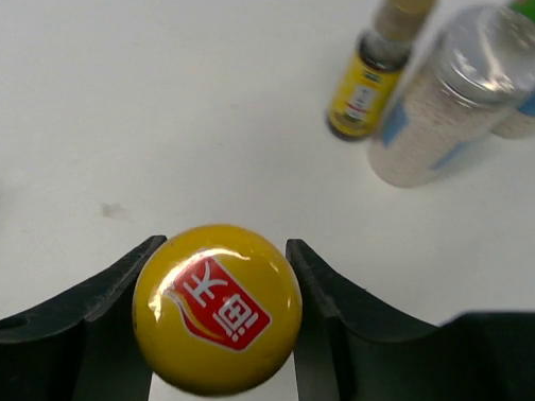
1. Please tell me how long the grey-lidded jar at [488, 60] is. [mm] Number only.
151
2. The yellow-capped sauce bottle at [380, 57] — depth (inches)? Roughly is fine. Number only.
10
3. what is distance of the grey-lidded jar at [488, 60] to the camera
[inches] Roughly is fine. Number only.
8
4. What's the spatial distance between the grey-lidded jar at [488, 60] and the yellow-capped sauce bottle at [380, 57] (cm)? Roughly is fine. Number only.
6
